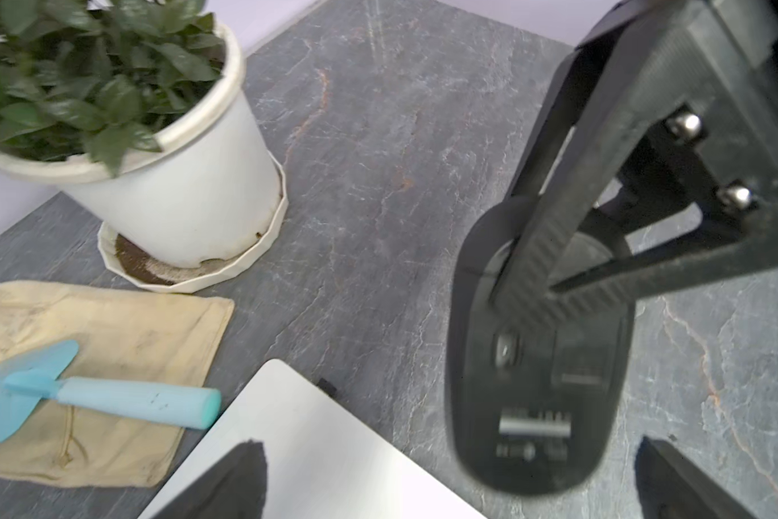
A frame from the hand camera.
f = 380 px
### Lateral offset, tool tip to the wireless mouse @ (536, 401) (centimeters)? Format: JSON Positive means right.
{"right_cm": 2.6}

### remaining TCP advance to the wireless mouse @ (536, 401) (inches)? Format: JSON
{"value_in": 0.6}

